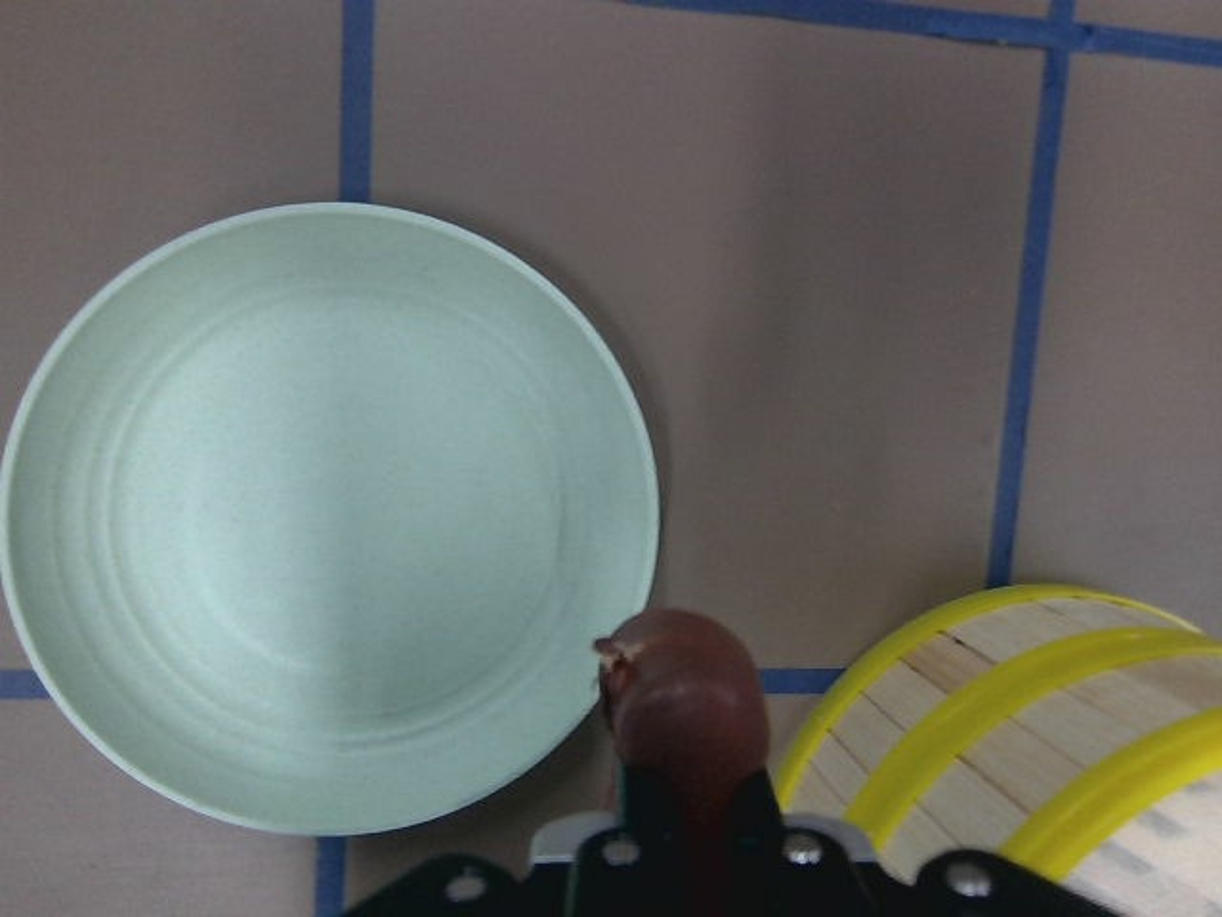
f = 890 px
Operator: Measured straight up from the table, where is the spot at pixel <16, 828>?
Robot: 0 millimetres.
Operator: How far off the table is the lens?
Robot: 306 millimetres.
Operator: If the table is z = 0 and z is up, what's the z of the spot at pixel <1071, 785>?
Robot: 114 millimetres.
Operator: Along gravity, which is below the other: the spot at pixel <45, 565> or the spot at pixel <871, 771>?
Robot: The spot at pixel <45, 565>.
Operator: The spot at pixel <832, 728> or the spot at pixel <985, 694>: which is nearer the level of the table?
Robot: The spot at pixel <832, 728>.
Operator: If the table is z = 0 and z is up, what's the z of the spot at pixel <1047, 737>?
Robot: 96 millimetres.
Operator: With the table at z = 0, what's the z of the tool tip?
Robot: 155 millimetres.
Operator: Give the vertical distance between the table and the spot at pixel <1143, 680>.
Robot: 90 millimetres.
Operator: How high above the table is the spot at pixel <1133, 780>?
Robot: 121 millimetres.
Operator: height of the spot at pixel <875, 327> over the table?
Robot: 0 millimetres.
